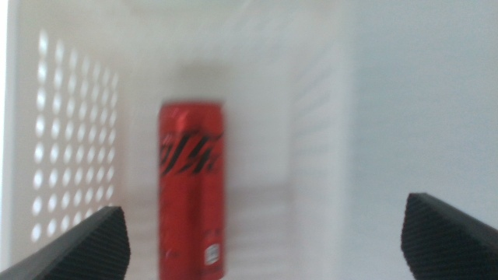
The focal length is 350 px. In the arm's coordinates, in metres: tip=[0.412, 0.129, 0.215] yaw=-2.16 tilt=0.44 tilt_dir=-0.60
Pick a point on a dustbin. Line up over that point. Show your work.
Dustbin: pixel (63, 156)
Where the gripper would land: (257, 186)
Gap right in the image ≈ -0.124 m
Gap up in the image ≈ 0.030 m
Image right, in the arm's axes = (cos(yaw), sin(yaw)) = (cos(-2.16), sin(-2.16)) = (-0.556, -0.831)
Image up, in the arm's axes = (-sin(yaw), cos(yaw)) = (0.831, -0.556)
Move = gap right × image right + gap up × image up = -0.124 × (-0.556, -0.831) + 0.030 × (0.831, -0.556) = (0.094, 0.086) m
Goal = tip + move = (0.412, 0.129) + (0.094, 0.086) = (0.506, 0.215) m
Distance to move = √(0.094² + 0.086²) = 0.127 m
Lined up before the move (within 0.02 m)? 0.127 ≥ 0.02, so no
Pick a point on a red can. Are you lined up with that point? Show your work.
Red can: pixel (191, 190)
Where the gripper would land: (257, 186)
Gap right in the image ≈ -0.049 m
Gap up in the image ≈ 0.002 m
Image right, in the arm's axes = (cos(yaw), sin(yaw)) = (cos(-2.16), sin(-2.16)) = (-0.556, -0.831)
Image up, in the arm's axes = (-sin(yaw), cos(yaw)) = (0.831, -0.556)
Move = gap right × image right + gap up × image up = -0.049 × (-0.556, -0.831) + 0.002 × (0.831, -0.556) = (0.029, 0.040) m
Goal = tip + move = (0.412, 0.129) + (0.029, 0.040) = (0.441, 0.169) m
Distance to move = √(0.029² + 0.040²) = 0.049 m
Lined up (within 0.02 m)? 0.049 ≥ 0.02, so no
